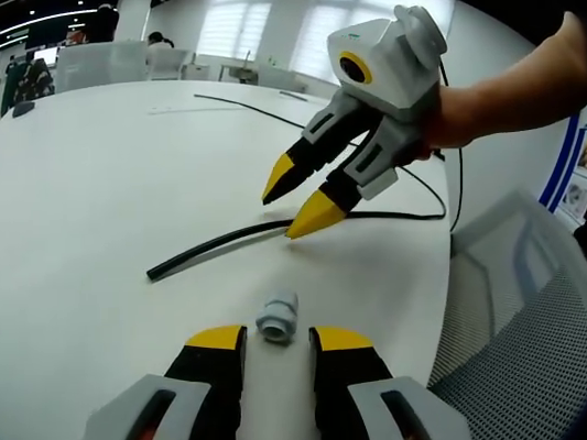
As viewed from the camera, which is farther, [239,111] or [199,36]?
[199,36]

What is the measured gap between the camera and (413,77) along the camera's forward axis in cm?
11.4

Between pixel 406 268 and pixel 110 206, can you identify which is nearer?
pixel 110 206

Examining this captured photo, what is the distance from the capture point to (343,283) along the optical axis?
7.10 inches

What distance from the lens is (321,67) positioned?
2.464 metres

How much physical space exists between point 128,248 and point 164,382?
0.120 metres

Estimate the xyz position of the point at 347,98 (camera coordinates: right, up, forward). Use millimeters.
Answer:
(49, 106, 181)

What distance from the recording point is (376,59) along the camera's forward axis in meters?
0.109

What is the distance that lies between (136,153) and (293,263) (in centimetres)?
23.8

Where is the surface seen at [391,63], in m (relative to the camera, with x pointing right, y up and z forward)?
(0.060, 0.093, 0.108)

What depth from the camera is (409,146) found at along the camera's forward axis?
15.3 centimetres

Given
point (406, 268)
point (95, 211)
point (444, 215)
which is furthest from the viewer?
point (444, 215)

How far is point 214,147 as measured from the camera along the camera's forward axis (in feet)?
1.019

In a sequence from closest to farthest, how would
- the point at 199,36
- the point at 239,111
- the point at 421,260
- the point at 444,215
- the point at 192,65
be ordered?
the point at 421,260 < the point at 444,215 < the point at 239,111 < the point at 192,65 < the point at 199,36

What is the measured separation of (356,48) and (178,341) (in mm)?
200

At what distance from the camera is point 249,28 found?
2.769 m

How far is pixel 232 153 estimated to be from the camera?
31.3cm

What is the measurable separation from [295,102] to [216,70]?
3327 millimetres

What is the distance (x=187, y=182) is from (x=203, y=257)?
0.106 m

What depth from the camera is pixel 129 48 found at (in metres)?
0.639

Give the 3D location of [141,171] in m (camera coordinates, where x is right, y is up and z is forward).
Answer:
(-0.165, 0.055, 0.213)

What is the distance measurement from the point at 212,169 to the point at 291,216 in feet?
0.363
